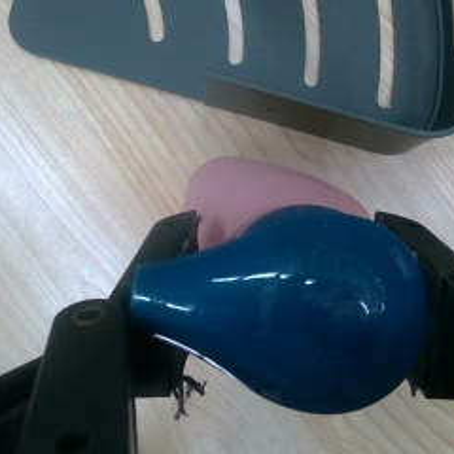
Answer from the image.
The blue pear-shaped bulb measures forty-four millimetres across.
